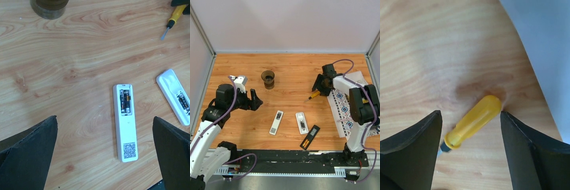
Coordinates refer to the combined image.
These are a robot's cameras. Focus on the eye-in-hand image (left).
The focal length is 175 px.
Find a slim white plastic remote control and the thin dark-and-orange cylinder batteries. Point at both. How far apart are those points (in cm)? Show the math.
Slim white plastic remote control: pixel (125, 121), depth ≈ 33.5 cm
Thin dark-and-orange cylinder batteries: pixel (125, 101), depth ≈ 34.1 cm
Difference across the image ≈ 3.9 cm
Depth difference = 34.1 - 33.5 = 0.6 cm
Total distance = sqrt(difference across the image^2 + depth difference^2) = sqrt(3.9^2 + 0.6^2) = 3.9 cm
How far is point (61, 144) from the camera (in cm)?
31.0
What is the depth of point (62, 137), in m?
0.31
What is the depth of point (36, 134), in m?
0.10
